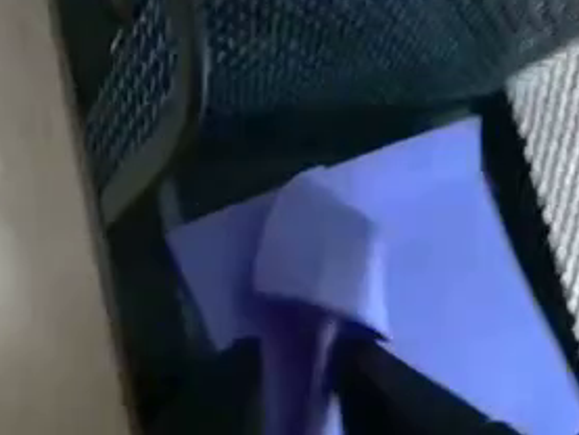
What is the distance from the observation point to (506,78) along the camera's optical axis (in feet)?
0.516

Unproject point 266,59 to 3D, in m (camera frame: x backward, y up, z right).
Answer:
(-0.110, 0.025, -0.004)

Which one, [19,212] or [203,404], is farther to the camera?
[19,212]

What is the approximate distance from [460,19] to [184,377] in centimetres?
7.7

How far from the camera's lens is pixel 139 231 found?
11.8cm

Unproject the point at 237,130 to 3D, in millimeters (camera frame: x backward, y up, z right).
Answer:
(-133, 17, -11)

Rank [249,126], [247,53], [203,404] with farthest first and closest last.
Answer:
[249,126] → [247,53] → [203,404]

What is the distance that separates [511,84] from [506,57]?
18 millimetres

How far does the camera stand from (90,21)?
0.392ft

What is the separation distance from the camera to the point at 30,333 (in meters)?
0.107

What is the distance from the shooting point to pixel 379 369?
0.299 ft

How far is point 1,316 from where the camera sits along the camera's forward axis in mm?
105

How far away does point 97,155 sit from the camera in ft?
0.380

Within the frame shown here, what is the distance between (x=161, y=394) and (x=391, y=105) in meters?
0.080

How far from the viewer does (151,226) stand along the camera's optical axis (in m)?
0.119

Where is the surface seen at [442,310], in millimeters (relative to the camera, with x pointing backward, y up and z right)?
(-122, -17, 27)

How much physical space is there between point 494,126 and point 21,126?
0.107 meters

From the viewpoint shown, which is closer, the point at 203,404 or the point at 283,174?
the point at 203,404

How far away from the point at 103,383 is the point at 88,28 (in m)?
0.062

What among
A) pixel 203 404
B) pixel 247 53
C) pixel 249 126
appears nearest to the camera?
pixel 203 404

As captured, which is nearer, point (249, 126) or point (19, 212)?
point (19, 212)

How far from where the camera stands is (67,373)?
108 millimetres
